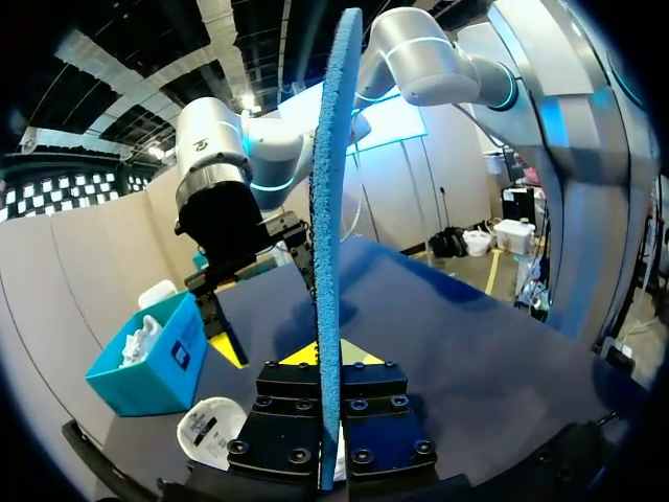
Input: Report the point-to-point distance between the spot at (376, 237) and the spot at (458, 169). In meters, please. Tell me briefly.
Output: approx 1.29 m
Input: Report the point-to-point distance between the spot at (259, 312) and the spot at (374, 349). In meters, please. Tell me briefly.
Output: approx 0.39 m
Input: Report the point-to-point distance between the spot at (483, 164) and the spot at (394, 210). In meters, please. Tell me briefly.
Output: approx 1.40 m
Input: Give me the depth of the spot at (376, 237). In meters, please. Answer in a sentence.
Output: It's roughly 2.31 m from the lens.
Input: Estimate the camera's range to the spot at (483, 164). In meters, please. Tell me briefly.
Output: Roughly 2.11 m from the viewpoint.
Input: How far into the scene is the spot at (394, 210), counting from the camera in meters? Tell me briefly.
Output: About 2.23 m from the camera.
